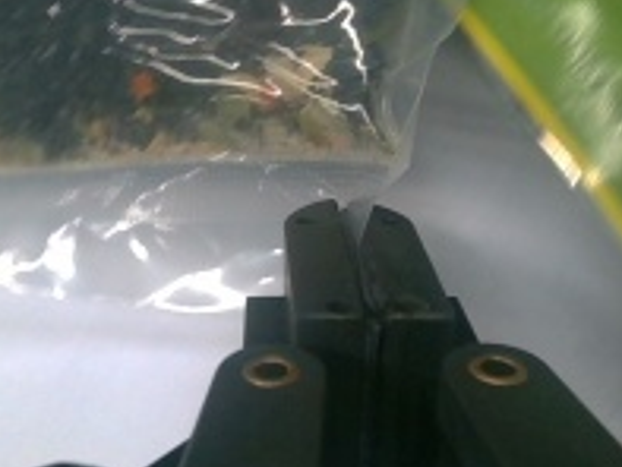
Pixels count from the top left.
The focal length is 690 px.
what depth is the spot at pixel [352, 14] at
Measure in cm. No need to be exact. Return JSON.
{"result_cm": 9}

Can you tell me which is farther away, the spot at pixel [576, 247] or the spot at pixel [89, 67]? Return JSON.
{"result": "spot at pixel [89, 67]"}

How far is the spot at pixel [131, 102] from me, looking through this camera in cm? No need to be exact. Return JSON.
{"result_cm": 12}

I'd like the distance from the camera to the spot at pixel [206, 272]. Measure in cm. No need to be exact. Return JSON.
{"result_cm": 13}

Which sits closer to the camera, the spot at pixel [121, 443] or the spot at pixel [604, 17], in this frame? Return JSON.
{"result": "spot at pixel [604, 17]"}

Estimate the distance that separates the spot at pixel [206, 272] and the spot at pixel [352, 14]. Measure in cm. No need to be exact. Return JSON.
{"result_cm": 6}

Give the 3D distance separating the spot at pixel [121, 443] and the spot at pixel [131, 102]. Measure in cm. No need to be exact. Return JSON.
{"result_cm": 6}

